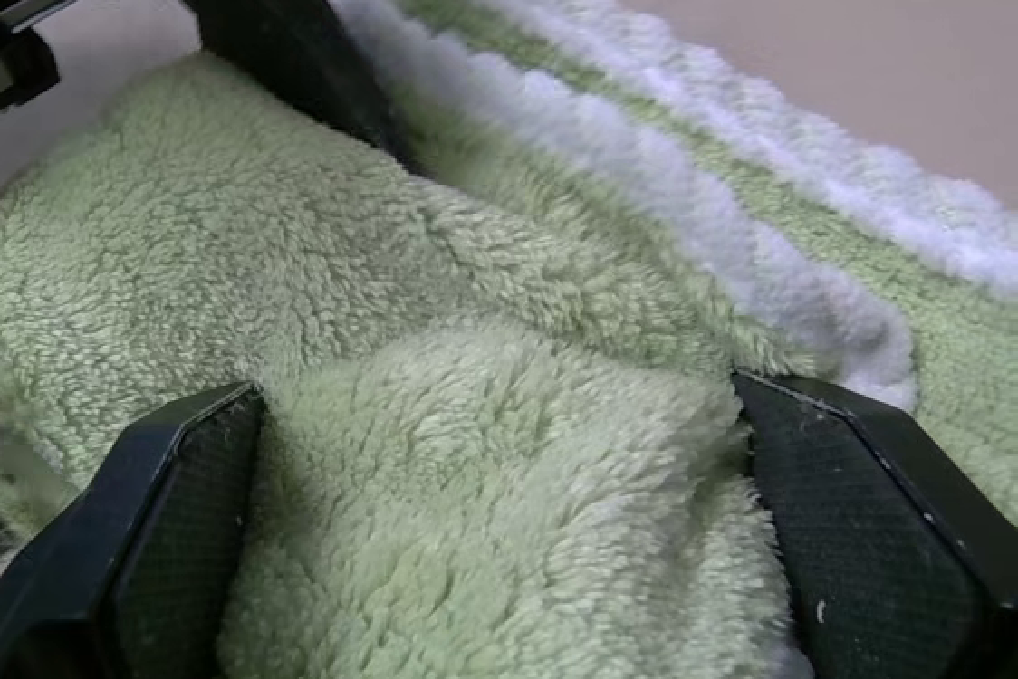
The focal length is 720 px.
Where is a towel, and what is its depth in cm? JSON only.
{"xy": [508, 585], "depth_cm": 7.1}
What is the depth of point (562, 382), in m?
0.088
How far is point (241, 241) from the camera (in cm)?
10.1
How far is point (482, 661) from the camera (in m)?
0.067
